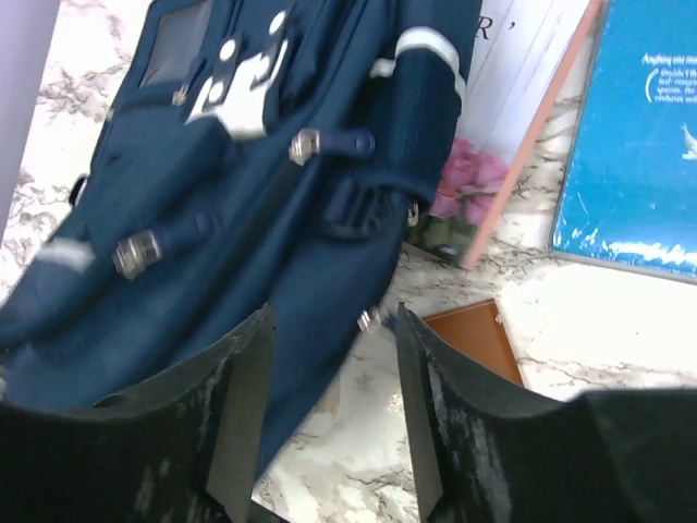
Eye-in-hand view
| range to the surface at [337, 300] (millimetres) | 228 |
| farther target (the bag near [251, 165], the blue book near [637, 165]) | blue book |
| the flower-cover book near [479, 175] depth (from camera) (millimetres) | 289 |
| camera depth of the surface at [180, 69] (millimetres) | 358 |
